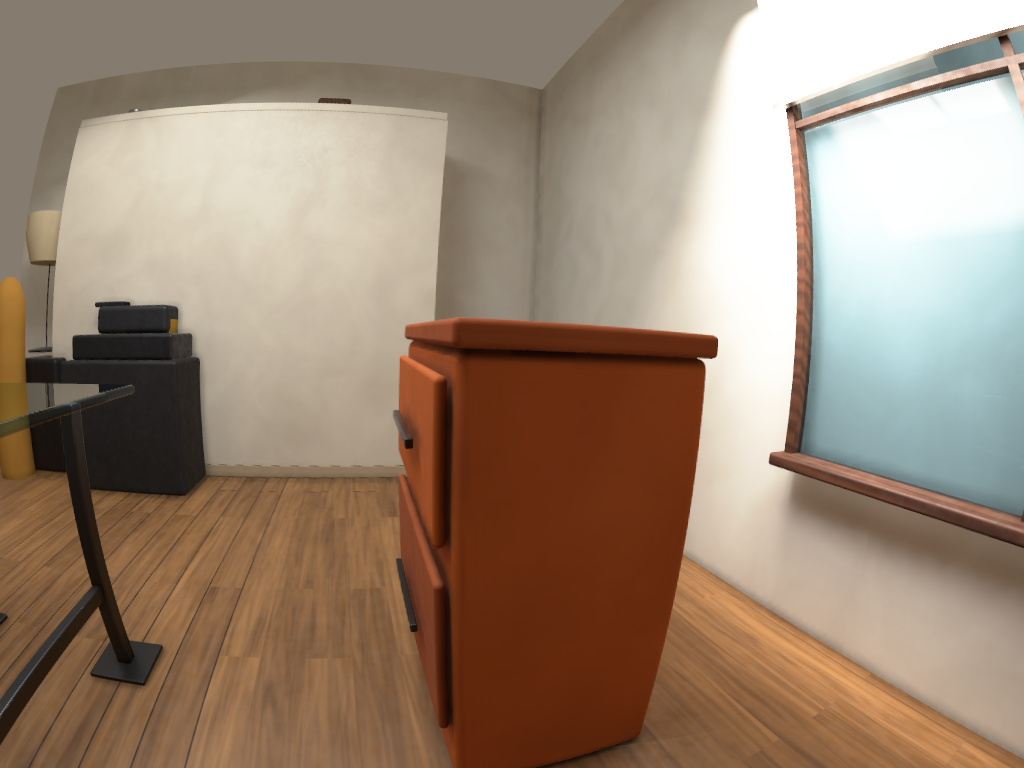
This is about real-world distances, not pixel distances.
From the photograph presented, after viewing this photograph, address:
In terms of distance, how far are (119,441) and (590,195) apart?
305.7cm

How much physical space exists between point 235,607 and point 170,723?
55.4cm

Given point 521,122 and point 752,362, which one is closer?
point 752,362

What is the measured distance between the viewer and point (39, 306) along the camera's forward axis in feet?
7.49

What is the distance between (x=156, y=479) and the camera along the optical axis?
1.95 m

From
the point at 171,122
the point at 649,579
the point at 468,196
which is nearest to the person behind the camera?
the point at 649,579

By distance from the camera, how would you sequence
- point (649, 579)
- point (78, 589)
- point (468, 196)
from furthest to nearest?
point (468, 196), point (78, 589), point (649, 579)

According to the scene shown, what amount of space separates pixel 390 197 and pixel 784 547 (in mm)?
2631

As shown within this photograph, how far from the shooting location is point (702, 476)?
1750 mm

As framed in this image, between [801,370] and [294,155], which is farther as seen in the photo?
[294,155]

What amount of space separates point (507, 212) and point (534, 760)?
3.39 metres

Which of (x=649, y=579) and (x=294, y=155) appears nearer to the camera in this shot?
(x=649, y=579)

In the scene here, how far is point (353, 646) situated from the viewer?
113.5 cm

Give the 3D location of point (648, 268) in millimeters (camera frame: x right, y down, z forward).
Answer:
(652, -551, 2123)

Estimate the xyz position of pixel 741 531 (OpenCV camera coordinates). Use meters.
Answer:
(0.842, 0.541, 1.516)

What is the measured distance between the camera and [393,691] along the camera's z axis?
3.188 feet

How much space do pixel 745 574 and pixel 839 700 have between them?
0.66 metres

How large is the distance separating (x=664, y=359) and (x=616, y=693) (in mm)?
658

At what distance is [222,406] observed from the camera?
7.794 ft

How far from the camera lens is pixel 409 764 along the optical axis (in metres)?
0.74

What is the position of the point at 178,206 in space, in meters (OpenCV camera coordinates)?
(-1.979, -1.053, 2.143)

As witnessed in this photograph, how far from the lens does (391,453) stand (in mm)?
2731

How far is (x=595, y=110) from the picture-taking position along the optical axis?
8.367 ft
